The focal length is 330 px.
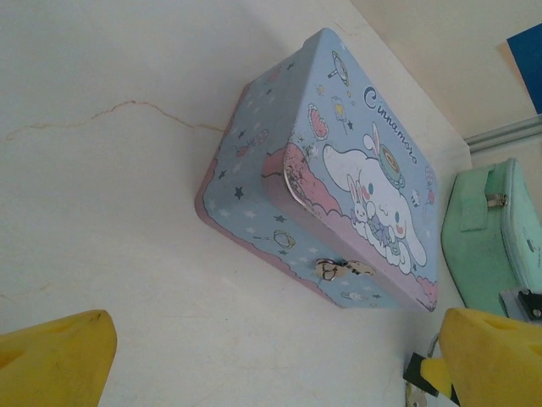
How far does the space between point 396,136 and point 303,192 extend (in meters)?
0.131

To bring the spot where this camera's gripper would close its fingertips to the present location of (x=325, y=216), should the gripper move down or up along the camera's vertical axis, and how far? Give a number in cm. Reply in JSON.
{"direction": "up", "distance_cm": 2.8}

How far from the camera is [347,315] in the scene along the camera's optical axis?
0.287 metres

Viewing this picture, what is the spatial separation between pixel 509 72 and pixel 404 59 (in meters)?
0.193

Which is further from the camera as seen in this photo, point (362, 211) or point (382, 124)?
point (382, 124)

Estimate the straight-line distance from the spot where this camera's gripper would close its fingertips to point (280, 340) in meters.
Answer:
0.145

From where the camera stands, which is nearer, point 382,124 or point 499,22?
point 382,124

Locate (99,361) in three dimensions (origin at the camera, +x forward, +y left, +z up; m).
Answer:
(0.087, 0.045, -0.042)

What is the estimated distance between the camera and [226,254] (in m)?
0.210

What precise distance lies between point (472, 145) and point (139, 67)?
30.96 inches

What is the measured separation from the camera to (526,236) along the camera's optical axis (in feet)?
1.716

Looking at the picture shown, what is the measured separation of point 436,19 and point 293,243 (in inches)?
18.73

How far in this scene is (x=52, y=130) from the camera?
154mm

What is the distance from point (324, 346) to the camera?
10.11 inches

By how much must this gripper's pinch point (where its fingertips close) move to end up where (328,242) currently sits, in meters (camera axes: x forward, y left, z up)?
(0.085, -0.029, 0.013)

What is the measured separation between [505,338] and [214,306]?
154 mm

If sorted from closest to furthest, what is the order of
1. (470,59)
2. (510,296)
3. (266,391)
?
(266,391) < (510,296) < (470,59)

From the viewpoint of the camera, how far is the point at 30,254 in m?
0.138

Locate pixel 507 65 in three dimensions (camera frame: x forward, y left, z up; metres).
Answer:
(0.563, -0.403, 0.234)

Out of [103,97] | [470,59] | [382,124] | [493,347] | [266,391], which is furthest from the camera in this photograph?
[470,59]

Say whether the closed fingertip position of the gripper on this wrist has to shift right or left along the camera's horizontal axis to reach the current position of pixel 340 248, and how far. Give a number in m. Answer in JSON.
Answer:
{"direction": "right", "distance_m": 0.036}

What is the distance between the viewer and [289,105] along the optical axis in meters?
0.176

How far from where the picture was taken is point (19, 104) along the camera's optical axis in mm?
147

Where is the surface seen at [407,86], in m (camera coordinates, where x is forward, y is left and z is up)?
(0.525, -0.216, 0.184)

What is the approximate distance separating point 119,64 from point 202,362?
0.172 metres

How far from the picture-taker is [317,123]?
0.575ft

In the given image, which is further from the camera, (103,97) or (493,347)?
(103,97)
